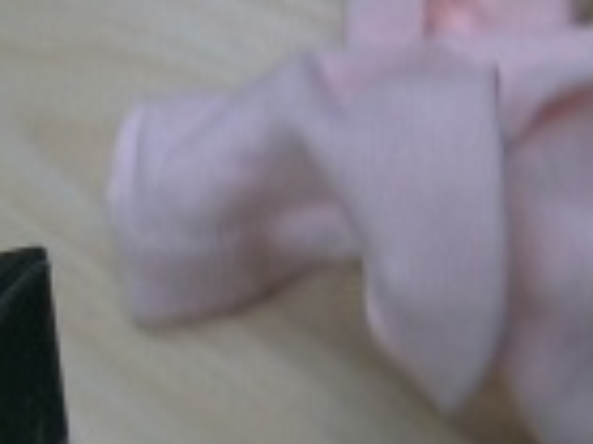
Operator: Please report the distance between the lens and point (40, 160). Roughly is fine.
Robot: Approx. 21 cm
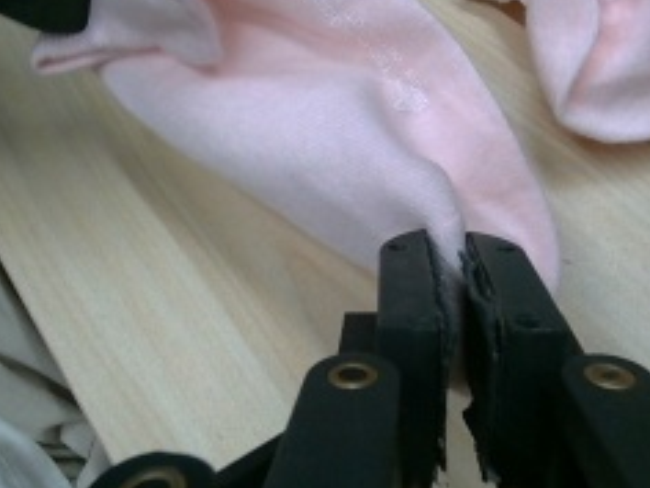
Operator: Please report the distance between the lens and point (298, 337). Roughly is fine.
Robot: Approx. 15 cm
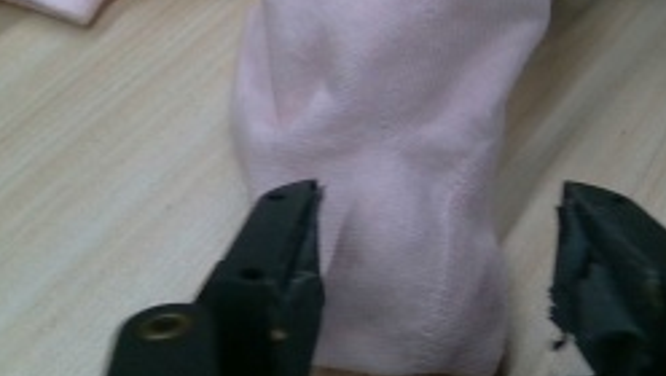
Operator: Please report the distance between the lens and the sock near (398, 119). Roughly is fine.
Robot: Approx. 11 cm
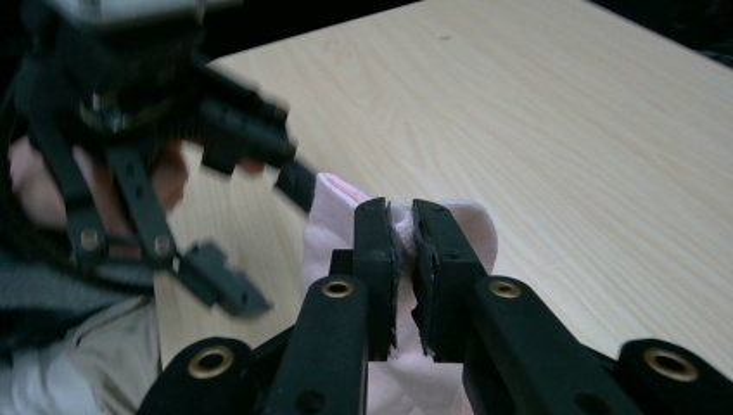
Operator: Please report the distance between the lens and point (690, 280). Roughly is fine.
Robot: Approx. 26 cm
